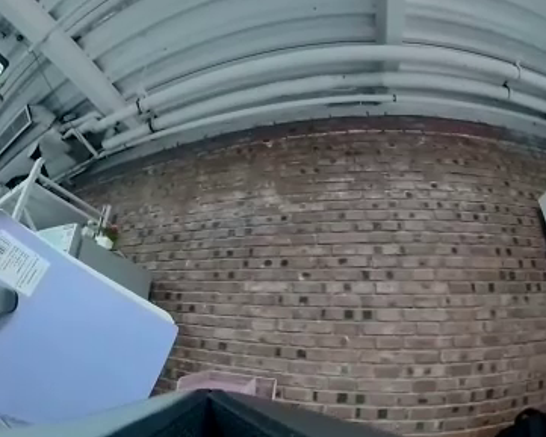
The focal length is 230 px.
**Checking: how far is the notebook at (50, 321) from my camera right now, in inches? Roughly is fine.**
The z-distance from the camera to the notebook at (50, 321) is 5 in.

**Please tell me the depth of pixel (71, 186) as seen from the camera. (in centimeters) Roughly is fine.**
Relative to the camera, pixel (71, 186) sits at a depth of 178 cm.

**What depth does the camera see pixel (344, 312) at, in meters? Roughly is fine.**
The range from the camera to pixel (344, 312) is 0.95 m.

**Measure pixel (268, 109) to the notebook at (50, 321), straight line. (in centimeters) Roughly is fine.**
A string stretched from pixel (268, 109) to the notebook at (50, 321) would measure 149 cm.

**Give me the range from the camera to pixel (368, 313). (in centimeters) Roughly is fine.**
In camera coordinates, pixel (368, 313) has a depth of 93 cm.

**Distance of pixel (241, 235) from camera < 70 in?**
yep

